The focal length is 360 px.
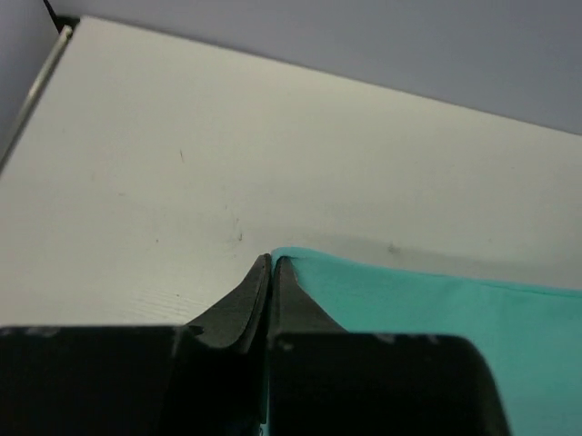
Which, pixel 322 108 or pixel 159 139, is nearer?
pixel 159 139

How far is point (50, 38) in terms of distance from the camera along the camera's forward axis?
52.2cm

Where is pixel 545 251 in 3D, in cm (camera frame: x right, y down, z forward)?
(35.0, 4.0, 48.4)

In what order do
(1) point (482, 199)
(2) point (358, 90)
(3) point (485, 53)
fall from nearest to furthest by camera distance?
(3) point (485, 53), (1) point (482, 199), (2) point (358, 90)

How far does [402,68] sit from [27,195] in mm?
505

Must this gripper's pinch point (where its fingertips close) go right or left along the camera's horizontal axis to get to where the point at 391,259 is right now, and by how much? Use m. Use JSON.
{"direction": "right", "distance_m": 0.132}

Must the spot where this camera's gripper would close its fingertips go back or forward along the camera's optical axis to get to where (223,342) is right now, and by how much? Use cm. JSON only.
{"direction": "back", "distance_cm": 11.1}

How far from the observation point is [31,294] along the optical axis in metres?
0.373

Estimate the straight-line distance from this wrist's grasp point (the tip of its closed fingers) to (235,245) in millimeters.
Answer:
281

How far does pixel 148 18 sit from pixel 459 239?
52.0 centimetres

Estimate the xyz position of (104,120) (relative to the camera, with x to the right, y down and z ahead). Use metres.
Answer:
(-0.238, -0.131, 0.456)

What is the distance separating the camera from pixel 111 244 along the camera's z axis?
403mm

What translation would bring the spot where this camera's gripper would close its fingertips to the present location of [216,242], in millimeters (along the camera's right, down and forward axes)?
(-80, 6, 273)

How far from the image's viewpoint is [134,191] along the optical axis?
0.429m

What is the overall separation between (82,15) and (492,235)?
25.63 inches

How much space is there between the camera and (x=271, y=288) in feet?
0.353

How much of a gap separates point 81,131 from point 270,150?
23.9cm

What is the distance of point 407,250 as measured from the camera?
452mm

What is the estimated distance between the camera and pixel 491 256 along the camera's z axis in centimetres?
46.8

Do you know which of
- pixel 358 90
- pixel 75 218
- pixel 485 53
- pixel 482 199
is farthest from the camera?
pixel 358 90

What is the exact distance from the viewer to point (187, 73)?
1.635 feet

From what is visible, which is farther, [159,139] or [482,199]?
[482,199]

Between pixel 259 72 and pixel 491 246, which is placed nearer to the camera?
pixel 491 246

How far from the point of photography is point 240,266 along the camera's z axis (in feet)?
1.365

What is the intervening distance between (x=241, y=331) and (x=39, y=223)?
16.76 inches

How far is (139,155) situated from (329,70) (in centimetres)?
29.5

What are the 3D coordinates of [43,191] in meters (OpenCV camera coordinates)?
(-0.287, -0.036, 0.413)
